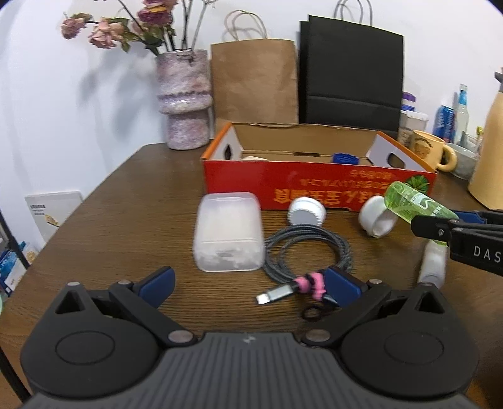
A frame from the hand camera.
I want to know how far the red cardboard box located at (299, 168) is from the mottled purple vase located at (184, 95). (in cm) 34 cm or so.
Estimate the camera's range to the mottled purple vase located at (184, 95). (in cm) Depth: 45 cm.
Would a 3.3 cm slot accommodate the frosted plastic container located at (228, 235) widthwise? Nope.
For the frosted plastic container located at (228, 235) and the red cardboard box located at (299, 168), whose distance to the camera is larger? The more distant is the red cardboard box.
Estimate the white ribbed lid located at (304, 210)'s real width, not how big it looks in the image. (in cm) 3 cm
